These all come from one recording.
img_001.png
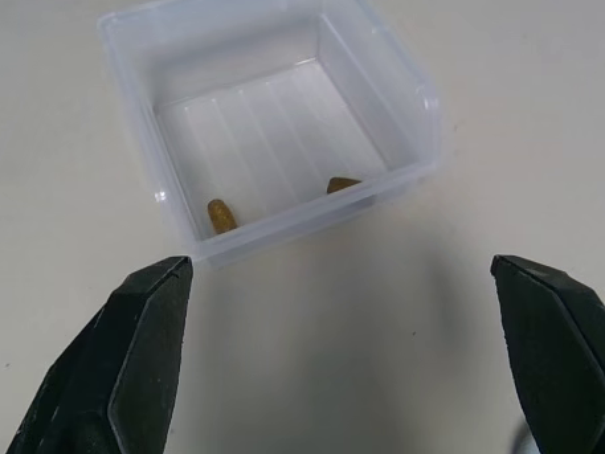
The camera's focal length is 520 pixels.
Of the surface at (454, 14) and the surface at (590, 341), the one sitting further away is the surface at (454, 14).
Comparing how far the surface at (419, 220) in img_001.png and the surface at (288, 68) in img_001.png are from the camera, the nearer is the surface at (419, 220) in img_001.png.
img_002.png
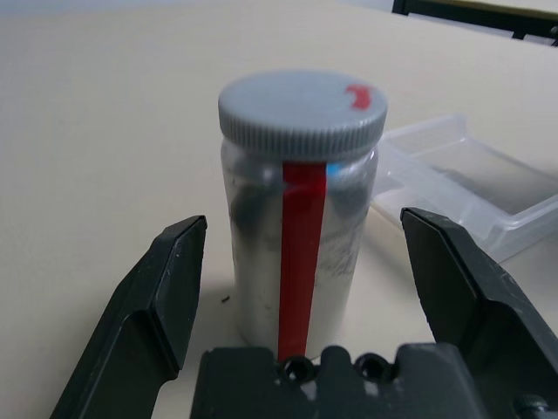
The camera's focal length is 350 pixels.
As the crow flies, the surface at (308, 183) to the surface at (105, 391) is 0.07 metres.
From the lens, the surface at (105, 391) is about 0.07 metres away.
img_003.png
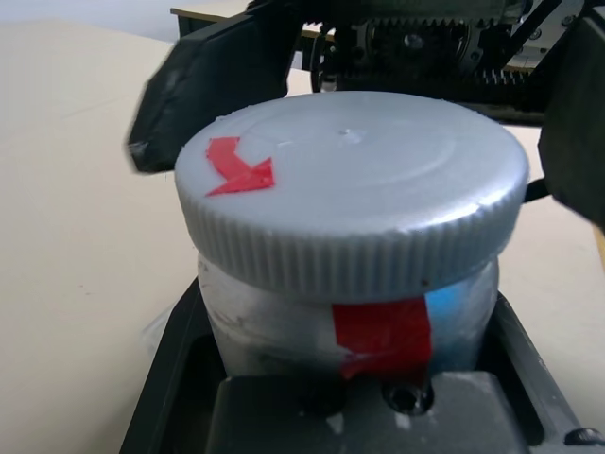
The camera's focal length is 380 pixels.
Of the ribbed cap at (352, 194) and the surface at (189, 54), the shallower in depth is the ribbed cap at (352, 194).
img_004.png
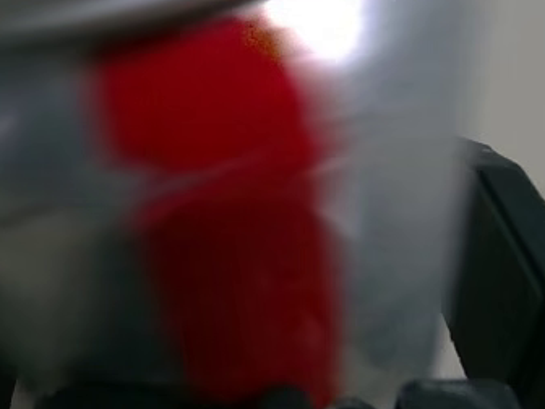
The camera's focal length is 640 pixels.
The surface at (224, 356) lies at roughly 0.07 metres from the camera.
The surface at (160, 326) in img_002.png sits 0.08 metres from the camera.
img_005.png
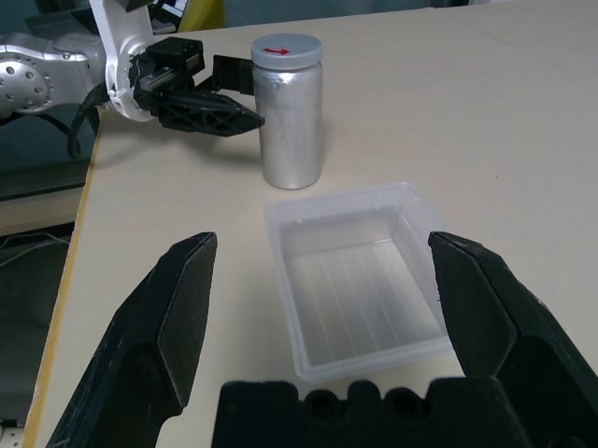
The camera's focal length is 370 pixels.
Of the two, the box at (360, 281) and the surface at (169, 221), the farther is the surface at (169, 221).
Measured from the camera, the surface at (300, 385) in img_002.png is 0.06 metres away.
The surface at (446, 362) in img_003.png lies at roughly 0.07 metres from the camera.
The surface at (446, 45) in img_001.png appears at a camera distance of 0.27 metres.
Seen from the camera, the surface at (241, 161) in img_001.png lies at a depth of 0.23 metres.
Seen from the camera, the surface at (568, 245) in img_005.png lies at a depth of 0.26 metres.
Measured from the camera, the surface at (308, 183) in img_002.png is 0.10 metres away.
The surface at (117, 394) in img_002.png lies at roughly 0.07 metres from the camera.
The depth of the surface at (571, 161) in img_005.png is 0.34 metres.
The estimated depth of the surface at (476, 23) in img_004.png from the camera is 0.19 metres.
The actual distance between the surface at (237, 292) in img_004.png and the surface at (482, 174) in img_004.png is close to 0.05 metres.
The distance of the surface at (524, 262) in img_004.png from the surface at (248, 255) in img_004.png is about 0.04 metres.
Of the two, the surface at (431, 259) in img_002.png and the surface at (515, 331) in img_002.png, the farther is the surface at (431, 259) in img_002.png.
